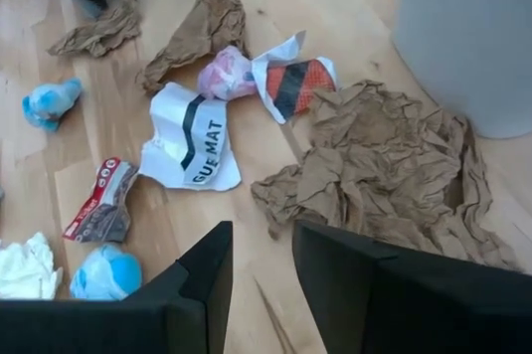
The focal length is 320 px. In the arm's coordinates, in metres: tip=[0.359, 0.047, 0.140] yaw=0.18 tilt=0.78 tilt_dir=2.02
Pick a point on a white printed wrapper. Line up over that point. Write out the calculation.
White printed wrapper: at (186, 140)
Spot straight below the gripper: (296, 274)
Offset right in the picture ≈ -0.086 m
Offset up in the picture ≈ 0.114 m
Picture right, in the arm's axes = (cos(yaw), sin(yaw)) = (cos(0.18), sin(0.18)) = (0.984, 0.179)
Picture up, in the arm's axes = (-sin(yaw), cos(yaw)) = (-0.179, 0.984)
Move = offset right × picture right + offset up × picture up = -0.086 × (0.984, 0.179) + 0.114 × (-0.179, 0.984) = (-0.105, 0.097) m
Goal = tip + move = (0.359, 0.047) + (-0.105, 0.097) = (0.254, 0.144) m
Distance to move = √((-0.105)² + 0.097²) = 0.143 m
Lined up before moving (within 0.02 m)? 0.143 ≥ 0.02, so no
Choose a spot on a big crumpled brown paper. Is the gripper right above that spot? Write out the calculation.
Big crumpled brown paper: at (380, 165)
Spot straight below the gripper: (296, 274)
Offset right in the picture ≈ 0.070 m
Offset up in the picture ≈ 0.078 m
Picture right, in the arm's axes = (cos(yaw), sin(yaw)) = (cos(0.18), sin(0.18)) = (0.984, 0.179)
Picture up, in the arm's axes = (-sin(yaw), cos(yaw)) = (-0.179, 0.984)
Move = offset right × picture right + offset up × picture up = 0.070 × (0.984, 0.179) + 0.078 × (-0.179, 0.984) = (0.055, 0.089) m
Goal = tip + move = (0.359, 0.047) + (0.055, 0.089) = (0.414, 0.136) m
Distance to move = √(0.055² + 0.089²) = 0.105 m
Lined up (within 0.02 m)? 0.105 ≥ 0.02, so no
